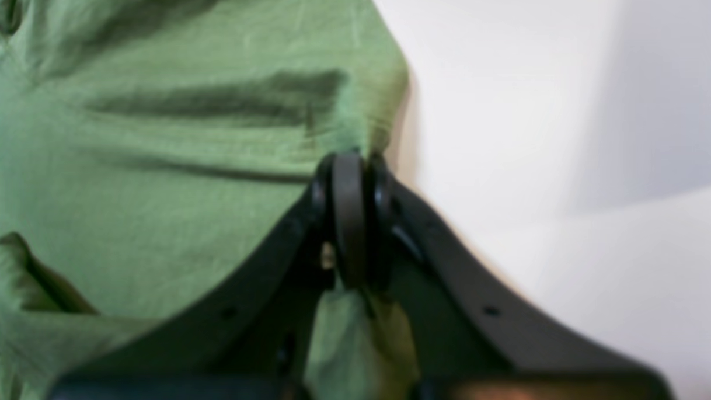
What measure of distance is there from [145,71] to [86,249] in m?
0.078

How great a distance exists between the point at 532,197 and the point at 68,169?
189mm

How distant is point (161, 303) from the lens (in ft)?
0.410

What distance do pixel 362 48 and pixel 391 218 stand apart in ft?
0.218

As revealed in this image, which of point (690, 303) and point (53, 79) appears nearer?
point (690, 303)

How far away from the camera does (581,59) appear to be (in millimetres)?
110

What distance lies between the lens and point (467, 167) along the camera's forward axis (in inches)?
4.44

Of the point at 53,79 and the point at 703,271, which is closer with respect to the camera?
the point at 703,271

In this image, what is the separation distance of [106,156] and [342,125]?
0.103 metres

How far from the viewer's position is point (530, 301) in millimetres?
106

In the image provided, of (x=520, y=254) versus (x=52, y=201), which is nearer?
(x=520, y=254)

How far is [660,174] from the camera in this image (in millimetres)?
104

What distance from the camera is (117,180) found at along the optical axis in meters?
0.135

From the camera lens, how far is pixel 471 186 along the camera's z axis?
112 mm

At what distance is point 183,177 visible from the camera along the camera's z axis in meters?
0.128

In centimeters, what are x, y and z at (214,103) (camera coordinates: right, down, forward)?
(-5.5, -3.8, 12.8)

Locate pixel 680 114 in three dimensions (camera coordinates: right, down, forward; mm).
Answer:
(110, -29, 104)

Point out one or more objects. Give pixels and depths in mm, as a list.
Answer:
- t-shirt [164,167]: 130 mm
